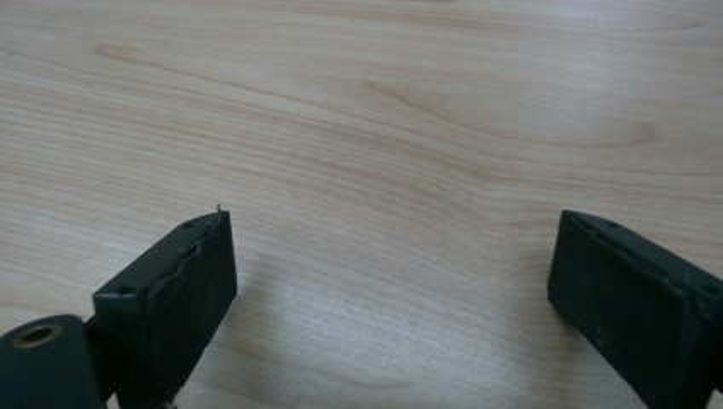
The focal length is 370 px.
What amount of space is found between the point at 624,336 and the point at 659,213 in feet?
0.211

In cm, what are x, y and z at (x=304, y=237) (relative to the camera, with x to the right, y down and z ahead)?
(-1.7, 1.0, 11.0)

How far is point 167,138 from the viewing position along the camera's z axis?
0.130 meters

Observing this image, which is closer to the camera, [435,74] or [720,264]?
[720,264]

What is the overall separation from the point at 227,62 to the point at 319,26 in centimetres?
4.1

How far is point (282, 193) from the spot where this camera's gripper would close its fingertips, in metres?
0.036

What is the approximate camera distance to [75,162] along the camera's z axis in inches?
4.96

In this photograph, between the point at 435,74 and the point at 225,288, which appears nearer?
the point at 225,288

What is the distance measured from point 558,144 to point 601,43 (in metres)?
0.058

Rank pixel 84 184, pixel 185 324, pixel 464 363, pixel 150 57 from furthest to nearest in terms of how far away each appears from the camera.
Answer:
1. pixel 150 57
2. pixel 84 184
3. pixel 464 363
4. pixel 185 324

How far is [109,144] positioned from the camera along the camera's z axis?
0.129 meters

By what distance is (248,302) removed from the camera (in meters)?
0.101

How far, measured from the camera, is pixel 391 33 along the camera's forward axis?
0.502 ft

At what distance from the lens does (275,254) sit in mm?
107

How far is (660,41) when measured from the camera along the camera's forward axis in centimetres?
14.5

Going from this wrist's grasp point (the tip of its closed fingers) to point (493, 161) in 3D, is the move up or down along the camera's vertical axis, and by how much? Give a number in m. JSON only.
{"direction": "up", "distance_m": 0.021}

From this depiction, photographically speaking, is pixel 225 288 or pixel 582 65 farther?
pixel 582 65

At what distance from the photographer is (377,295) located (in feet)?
0.331

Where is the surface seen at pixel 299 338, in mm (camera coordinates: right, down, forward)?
(-16, 35, 96)

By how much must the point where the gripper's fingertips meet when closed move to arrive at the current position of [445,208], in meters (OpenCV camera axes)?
(0.017, -0.005, 0.001)

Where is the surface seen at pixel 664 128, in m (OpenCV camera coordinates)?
(0.103, -0.026, 0.125)

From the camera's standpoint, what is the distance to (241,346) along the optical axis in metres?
0.096

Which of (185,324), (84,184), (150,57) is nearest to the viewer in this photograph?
(185,324)

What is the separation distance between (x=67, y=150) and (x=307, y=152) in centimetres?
8.5

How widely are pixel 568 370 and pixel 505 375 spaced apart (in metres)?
0.016

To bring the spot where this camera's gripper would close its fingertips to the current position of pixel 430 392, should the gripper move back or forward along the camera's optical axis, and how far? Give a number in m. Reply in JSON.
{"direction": "back", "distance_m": 0.023}

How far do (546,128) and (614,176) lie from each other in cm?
2.6
